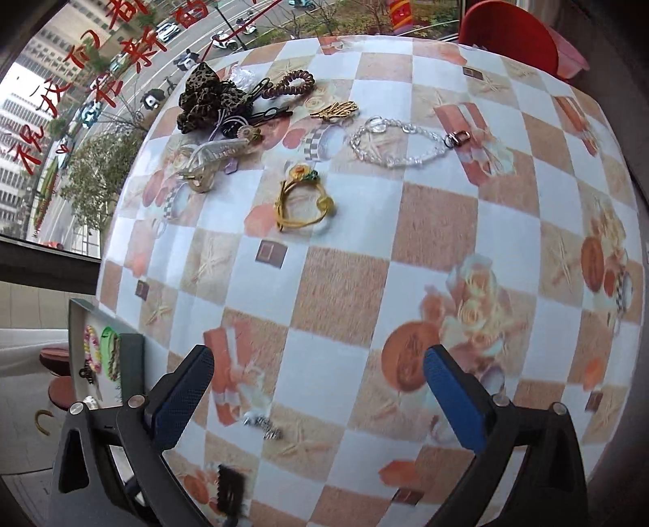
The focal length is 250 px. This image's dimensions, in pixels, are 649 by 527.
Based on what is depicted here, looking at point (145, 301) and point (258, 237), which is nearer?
point (258, 237)

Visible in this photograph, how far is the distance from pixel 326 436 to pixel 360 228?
0.169 metres

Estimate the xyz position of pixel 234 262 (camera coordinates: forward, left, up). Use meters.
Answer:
(0.214, 0.074, 0.013)

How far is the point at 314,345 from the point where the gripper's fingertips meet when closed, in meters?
0.058

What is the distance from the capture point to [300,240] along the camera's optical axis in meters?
0.200

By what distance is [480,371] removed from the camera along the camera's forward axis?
0.147 meters

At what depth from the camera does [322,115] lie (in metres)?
0.208

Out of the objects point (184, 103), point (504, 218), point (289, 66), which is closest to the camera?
point (504, 218)

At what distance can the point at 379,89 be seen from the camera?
0.202 meters

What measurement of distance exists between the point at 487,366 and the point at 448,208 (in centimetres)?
12.6

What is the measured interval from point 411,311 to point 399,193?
0.092 m

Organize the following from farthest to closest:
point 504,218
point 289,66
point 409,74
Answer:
point 289,66 → point 409,74 → point 504,218

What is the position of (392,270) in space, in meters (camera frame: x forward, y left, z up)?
(0.177, -0.055, 0.005)

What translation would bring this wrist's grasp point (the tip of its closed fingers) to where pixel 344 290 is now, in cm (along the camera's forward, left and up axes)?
(5.6, -1.9, 2.6)

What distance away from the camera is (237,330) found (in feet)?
0.671

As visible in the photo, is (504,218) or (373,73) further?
(373,73)

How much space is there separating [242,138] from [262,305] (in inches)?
6.65

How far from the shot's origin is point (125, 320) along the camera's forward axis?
0.816 ft

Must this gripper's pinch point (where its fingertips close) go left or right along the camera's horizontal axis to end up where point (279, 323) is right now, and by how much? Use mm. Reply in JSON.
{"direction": "left", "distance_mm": 32}

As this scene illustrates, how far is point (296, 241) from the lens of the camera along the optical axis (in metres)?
0.201

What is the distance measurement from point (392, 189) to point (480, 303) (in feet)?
0.370

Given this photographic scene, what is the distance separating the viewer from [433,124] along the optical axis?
0.182m

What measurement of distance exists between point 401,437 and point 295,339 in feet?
0.383

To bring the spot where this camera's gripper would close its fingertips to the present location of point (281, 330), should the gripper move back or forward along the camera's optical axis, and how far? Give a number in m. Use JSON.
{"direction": "forward", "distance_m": 0.065}

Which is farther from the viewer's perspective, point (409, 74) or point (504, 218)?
point (409, 74)

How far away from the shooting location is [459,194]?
6.67 inches

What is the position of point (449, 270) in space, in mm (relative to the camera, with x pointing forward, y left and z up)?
(165, -96, 5)
